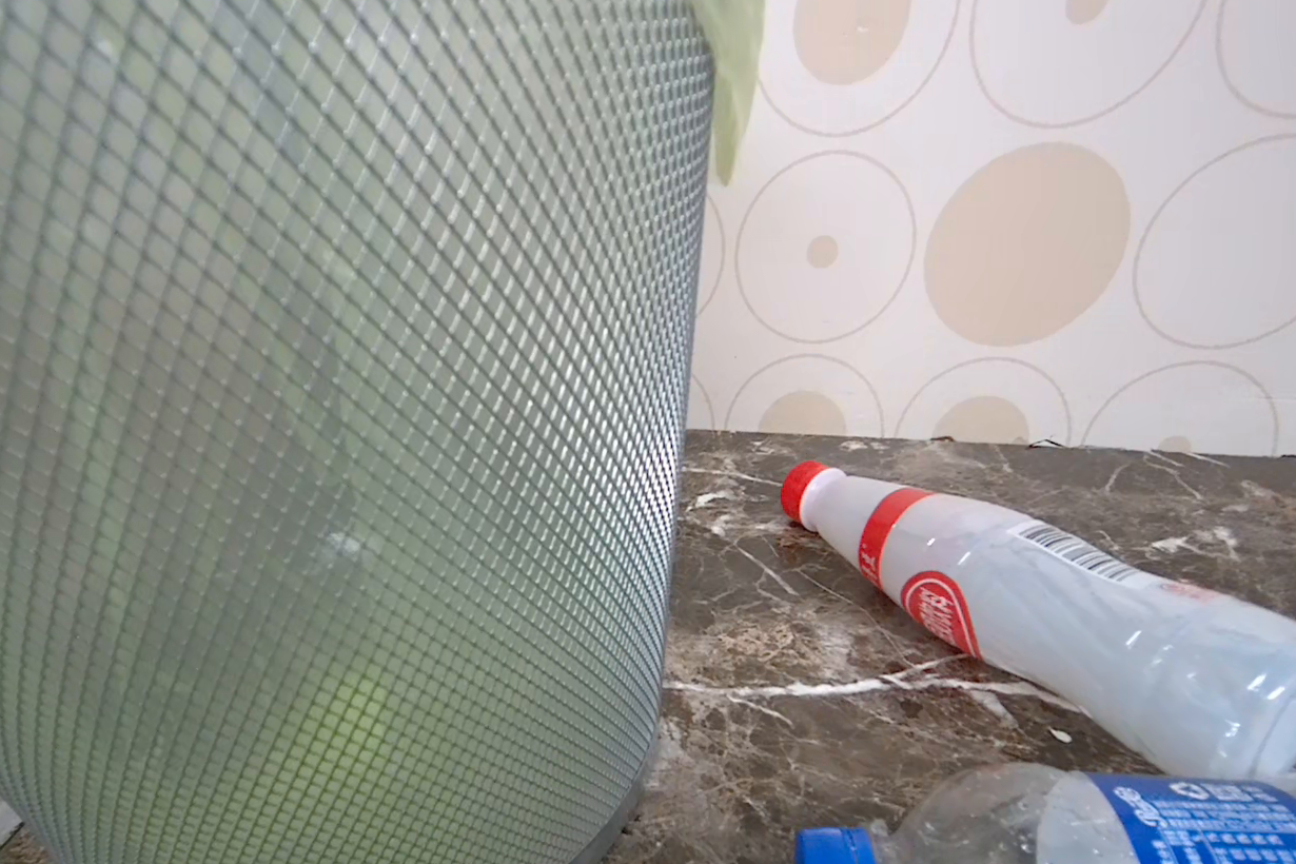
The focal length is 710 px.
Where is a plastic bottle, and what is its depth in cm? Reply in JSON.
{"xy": [1193, 672], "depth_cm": 20.7}
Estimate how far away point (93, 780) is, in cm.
13.8
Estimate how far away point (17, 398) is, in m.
0.09
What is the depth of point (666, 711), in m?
0.28
